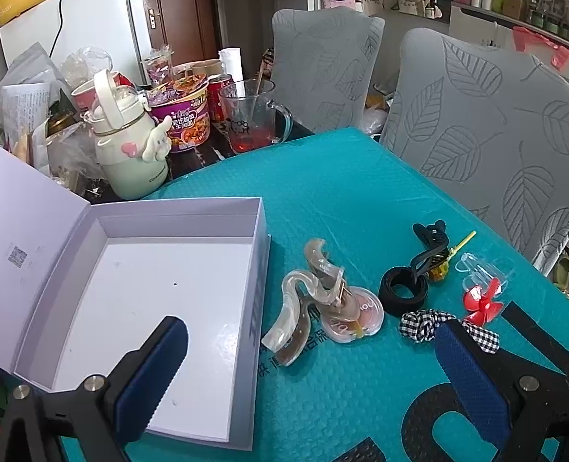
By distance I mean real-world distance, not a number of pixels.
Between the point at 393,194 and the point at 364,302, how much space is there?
6.60 inches

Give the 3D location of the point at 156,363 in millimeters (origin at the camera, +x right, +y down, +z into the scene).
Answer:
(-42, 42, 83)

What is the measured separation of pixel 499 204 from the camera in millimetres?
393

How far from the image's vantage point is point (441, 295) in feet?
0.85

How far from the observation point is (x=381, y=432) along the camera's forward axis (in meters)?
0.18

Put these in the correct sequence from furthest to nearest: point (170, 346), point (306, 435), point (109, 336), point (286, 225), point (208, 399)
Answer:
point (286, 225), point (109, 336), point (208, 399), point (306, 435), point (170, 346)

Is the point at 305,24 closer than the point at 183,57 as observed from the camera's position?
Yes

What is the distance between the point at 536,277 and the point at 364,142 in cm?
30.8

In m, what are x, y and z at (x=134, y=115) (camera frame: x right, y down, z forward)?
(-0.203, -0.153, 0.343)

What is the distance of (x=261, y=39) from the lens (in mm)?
2605

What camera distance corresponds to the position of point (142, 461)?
0.17 metres

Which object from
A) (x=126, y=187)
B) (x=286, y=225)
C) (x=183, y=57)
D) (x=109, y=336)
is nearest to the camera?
(x=109, y=336)

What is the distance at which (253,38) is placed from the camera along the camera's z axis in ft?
8.82

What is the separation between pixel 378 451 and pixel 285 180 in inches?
12.86

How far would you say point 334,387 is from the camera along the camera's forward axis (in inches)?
8.41

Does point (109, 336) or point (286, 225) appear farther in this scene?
point (286, 225)

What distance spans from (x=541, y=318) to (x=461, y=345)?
0.25 meters

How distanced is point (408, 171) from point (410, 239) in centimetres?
12.1

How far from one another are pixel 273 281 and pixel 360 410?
148 millimetres

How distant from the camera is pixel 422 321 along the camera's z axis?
0.22m

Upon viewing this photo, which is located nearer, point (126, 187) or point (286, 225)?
point (286, 225)

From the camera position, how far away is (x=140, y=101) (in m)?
0.34

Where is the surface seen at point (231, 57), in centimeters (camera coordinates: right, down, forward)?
(-12.5, -38.3, 57.7)
